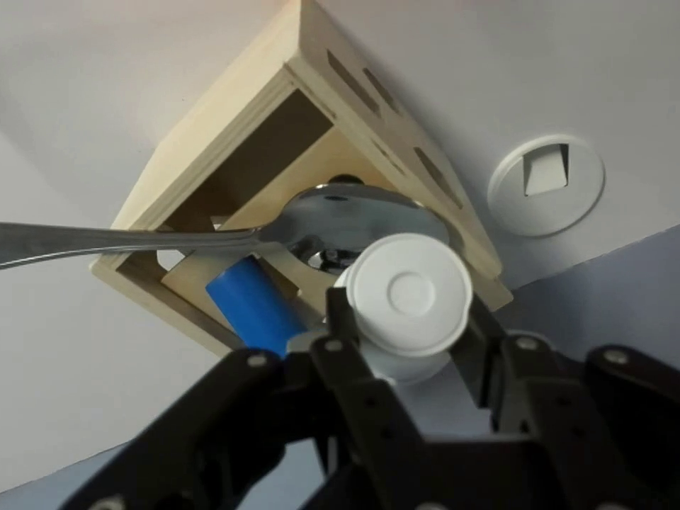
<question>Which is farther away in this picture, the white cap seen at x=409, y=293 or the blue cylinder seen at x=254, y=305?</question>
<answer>The blue cylinder is the more distant one.</answer>
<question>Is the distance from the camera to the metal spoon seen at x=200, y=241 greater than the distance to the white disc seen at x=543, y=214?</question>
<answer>Nope.</answer>
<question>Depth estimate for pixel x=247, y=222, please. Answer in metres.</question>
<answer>About 0.238m from the camera.</answer>
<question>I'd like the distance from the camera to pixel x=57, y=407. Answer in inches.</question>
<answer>I'd estimate 20.1in.</answer>
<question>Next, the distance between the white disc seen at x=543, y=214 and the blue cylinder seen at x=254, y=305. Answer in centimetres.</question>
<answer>Approximately 25.2cm.</answer>
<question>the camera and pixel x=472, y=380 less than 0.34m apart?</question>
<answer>Yep.</answer>
